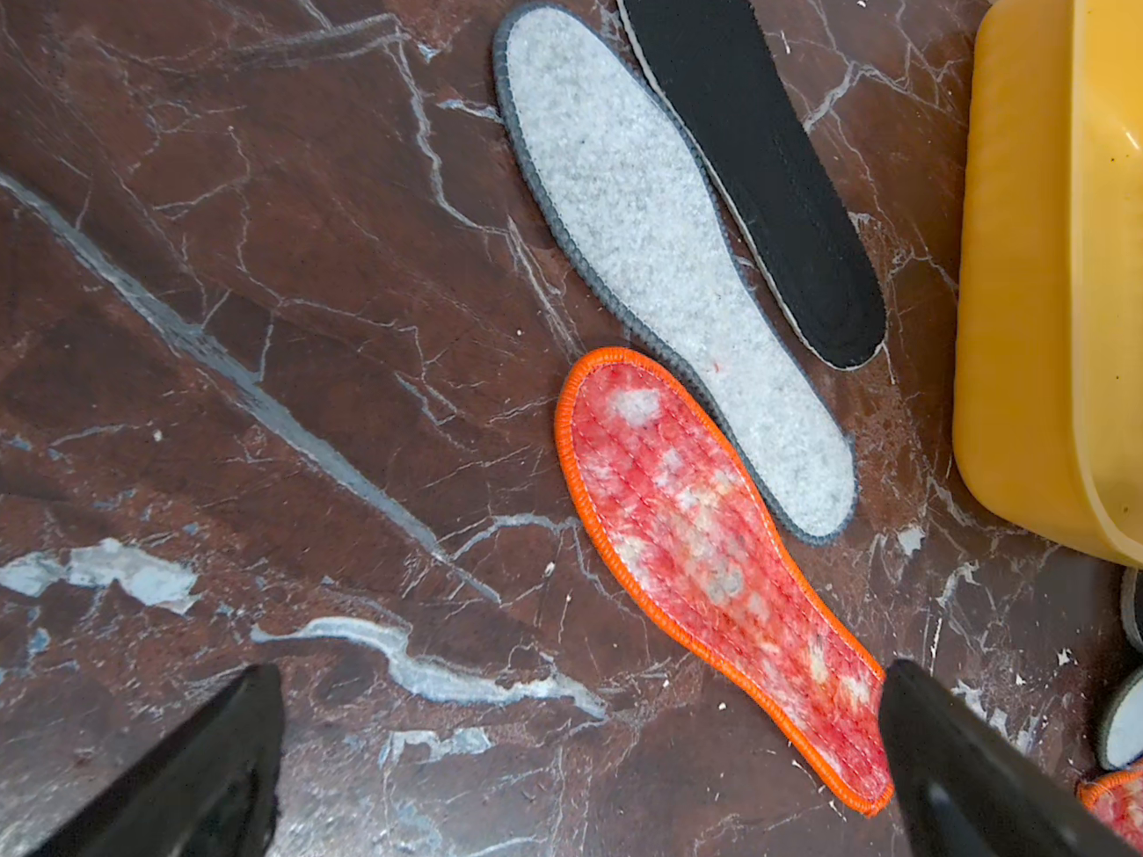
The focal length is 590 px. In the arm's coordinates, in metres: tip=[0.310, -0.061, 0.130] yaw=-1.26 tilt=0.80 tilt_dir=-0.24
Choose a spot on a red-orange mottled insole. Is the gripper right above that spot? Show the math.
Red-orange mottled insole: at (713, 555)
Spot straight below the gripper: (415, 582)
Gap right in the image ≈ 0.121 m
Gap up in the image ≈ 0.003 m
Image right, in the arm's axes = (cos(yaw), sin(yaw)) = (cos(-1.26), sin(-1.26)) = (0.306, -0.952)
Image up, in the arm's axes = (-sin(yaw), cos(yaw)) = (0.952, 0.306)
Move = gap right × image right + gap up × image up = 0.121 × (0.306, -0.952) + 0.003 × (0.952, 0.306) = (0.040, -0.114) m
New position = tip + move = (0.310, -0.061) + (0.040, -0.114) = (0.350, -0.175) m
Length of the move = √(0.040² + (-0.114)²) = 0.121 m
Lined up (within 0.02 m)? 0.121 ≥ 0.02, so no
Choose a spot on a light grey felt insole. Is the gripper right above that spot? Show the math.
Light grey felt insole: at (668, 264)
Spot straight below the gripper: (415, 582)
Gap right in the image ≈ 0.099 m
Gap up in the image ≈ 0.117 m
Image right, in the arm's axes = (cos(yaw), sin(yaw)) = (cos(-1.26), sin(-1.26)) = (0.306, -0.952)
Image up, in the arm's axes = (-sin(yaw), cos(yaw)) = (0.952, 0.306)
Move = gap right × image right + gap up × image up = 0.099 × (0.306, -0.952) + 0.117 × (0.952, 0.306) = (0.142, -0.058) m
New position = tip + move = (0.310, -0.061) + (0.142, -0.058) = (0.452, -0.119) m
Length of the move = √(0.142² + (-0.058)²) = 0.153 m
Lined up (within 0.02 m)? 0.153 ≥ 0.02, so no
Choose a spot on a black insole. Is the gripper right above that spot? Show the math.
Black insole: at (740, 116)
Spot straight below the gripper: (415, 582)
Gap right in the image ≈ 0.141 m
Gap up in the image ≈ 0.193 m
Image right, in the arm's axes = (cos(yaw), sin(yaw)) = (cos(-1.26), sin(-1.26)) = (0.306, -0.952)
Image up, in the arm's axes = (-sin(yaw), cos(yaw)) = (0.952, 0.306)
Move = gap right × image right + gap up × image up = 0.141 × (0.306, -0.952) + 0.193 × (0.952, 0.306) = (0.227, -0.075) m
New position = tip + move = (0.310, -0.061) + (0.227, -0.075) = (0.537, -0.136) m
Length of the move = √(0.227² + (-0.075)²) = 0.239 m
Lined up (within 0.02 m)? 0.239 ≥ 0.02, so no
